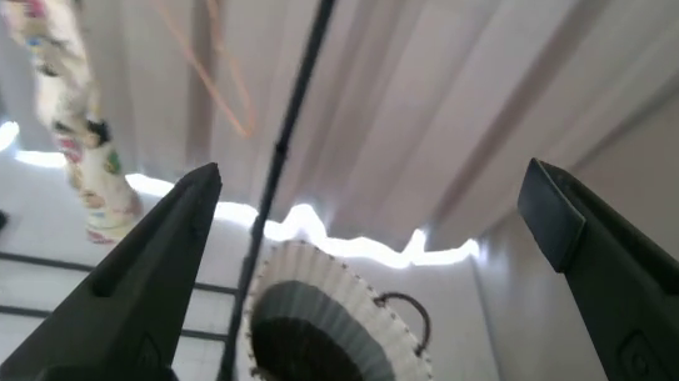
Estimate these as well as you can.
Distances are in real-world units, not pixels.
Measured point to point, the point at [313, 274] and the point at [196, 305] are 16.7 inches apart.
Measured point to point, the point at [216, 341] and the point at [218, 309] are 3.7 inches apart.
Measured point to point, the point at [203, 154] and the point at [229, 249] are 12.3 inches apart.
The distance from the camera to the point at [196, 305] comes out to 45.8 inches.
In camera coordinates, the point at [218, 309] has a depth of 46.4 inches.
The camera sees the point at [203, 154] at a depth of 49.8 inches.
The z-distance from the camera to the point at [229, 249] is 50.3 inches.
